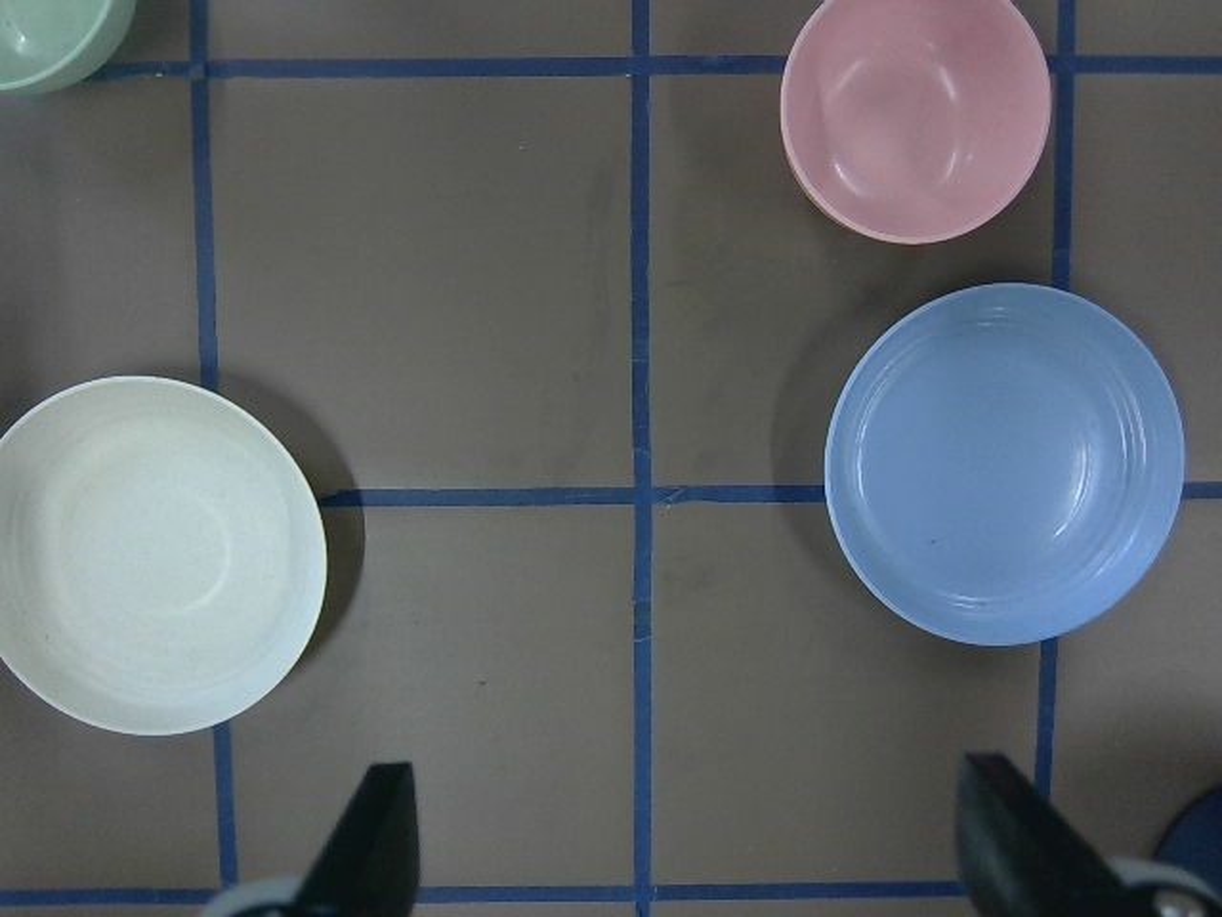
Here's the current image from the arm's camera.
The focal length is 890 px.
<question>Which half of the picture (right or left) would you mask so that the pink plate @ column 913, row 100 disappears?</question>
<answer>right</answer>
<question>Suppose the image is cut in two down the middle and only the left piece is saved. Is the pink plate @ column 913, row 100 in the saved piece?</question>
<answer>no</answer>
